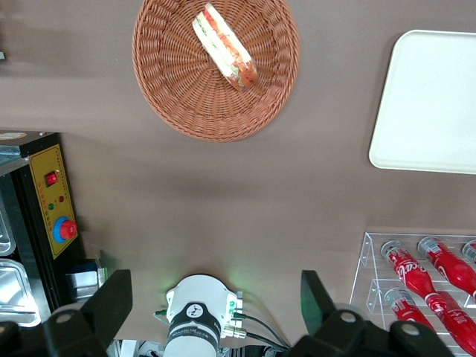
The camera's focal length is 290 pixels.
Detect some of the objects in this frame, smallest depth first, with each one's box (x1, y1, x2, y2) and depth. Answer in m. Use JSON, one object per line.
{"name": "wrapped sandwich", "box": [193, 3, 258, 91], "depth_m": 0.442}
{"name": "red soda bottle", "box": [427, 292, 476, 356], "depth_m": 0.493}
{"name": "round wicker basket", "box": [132, 0, 299, 142], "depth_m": 0.561}
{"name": "white tray", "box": [369, 30, 476, 174], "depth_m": 0.581}
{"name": "black and yellow machine", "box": [0, 130, 85, 327], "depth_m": 0.582}
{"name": "clear plastic container", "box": [0, 197, 16, 257], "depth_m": 0.586}
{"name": "red soda bottle", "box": [418, 237, 476, 299], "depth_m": 0.587}
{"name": "red soda bottle", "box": [381, 240, 437, 302], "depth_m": 0.596}
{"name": "red soda bottle", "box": [384, 288, 434, 331], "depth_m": 0.636}
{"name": "clear plastic container", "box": [0, 259, 41, 327], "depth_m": 0.650}
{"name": "clear plastic container", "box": [350, 233, 476, 356], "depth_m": 0.733}

